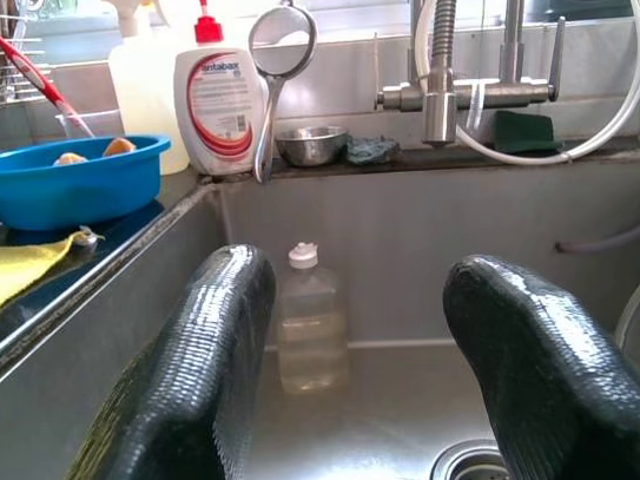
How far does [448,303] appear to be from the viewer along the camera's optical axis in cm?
10.4

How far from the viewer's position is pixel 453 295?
0.327 ft

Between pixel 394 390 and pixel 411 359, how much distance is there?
5.6 centimetres

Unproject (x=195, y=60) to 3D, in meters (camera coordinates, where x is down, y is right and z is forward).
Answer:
(-0.184, -0.128, 0.486)

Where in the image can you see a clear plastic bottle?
(310,324)

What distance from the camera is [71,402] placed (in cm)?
25.7

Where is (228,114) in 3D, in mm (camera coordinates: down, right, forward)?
(-133, -97, 503)

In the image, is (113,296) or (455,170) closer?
(113,296)

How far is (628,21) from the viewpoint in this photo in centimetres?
49.1

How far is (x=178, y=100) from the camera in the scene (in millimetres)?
502

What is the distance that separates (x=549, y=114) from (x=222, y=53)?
1.199 ft

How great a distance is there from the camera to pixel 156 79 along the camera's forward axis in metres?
0.505

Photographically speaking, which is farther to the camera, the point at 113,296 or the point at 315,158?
the point at 315,158

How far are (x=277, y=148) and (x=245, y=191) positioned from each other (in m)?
0.060

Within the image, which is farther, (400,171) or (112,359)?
(400,171)

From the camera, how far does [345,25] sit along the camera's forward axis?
58.7 centimetres

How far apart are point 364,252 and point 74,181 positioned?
0.306m

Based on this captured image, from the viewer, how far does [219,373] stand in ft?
0.197
